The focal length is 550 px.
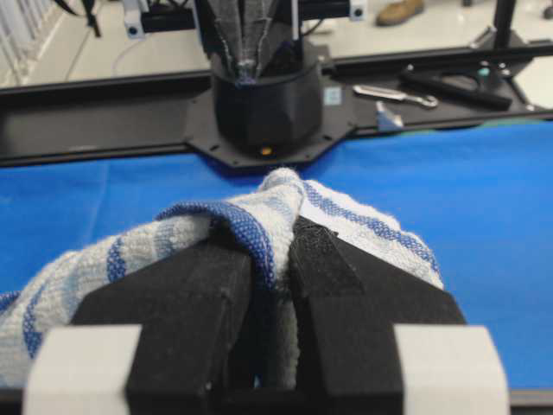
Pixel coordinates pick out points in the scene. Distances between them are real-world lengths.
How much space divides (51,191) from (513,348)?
59.6 cm

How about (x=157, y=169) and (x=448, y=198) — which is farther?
(x=157, y=169)

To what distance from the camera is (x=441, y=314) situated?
7.3 centimetres

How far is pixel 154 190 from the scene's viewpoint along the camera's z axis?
595 millimetres

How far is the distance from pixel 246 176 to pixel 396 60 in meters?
0.302

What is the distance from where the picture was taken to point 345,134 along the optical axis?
0.618 m

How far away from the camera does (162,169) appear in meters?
0.622

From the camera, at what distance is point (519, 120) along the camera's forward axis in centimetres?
62.4

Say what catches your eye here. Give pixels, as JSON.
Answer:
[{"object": "towel", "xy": [258, 226]}]

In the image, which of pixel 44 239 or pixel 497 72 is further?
pixel 497 72

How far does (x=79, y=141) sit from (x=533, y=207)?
527 mm

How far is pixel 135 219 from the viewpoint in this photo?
561 millimetres

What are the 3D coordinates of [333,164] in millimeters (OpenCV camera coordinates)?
(72, -42, 598)

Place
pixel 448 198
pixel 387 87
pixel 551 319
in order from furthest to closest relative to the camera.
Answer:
1. pixel 387 87
2. pixel 448 198
3. pixel 551 319

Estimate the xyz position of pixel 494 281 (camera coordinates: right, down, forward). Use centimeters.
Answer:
(4.2, 1.4, 10.0)

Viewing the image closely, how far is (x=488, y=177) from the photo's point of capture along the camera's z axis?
56.0cm

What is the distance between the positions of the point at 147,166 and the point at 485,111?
0.405 meters

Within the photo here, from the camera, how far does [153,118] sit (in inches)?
28.39
